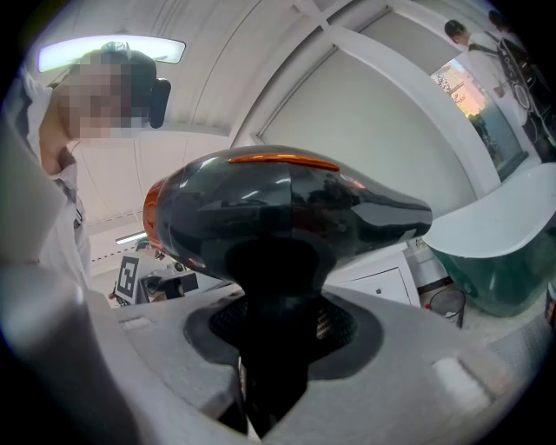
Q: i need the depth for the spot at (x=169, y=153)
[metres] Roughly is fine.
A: 1.5 m
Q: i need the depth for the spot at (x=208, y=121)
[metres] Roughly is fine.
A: 1.4 m
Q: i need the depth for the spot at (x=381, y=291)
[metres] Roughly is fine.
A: 0.6 m
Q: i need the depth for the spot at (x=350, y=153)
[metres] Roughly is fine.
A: 1.1 m
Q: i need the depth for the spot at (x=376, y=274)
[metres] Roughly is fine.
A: 0.6 m
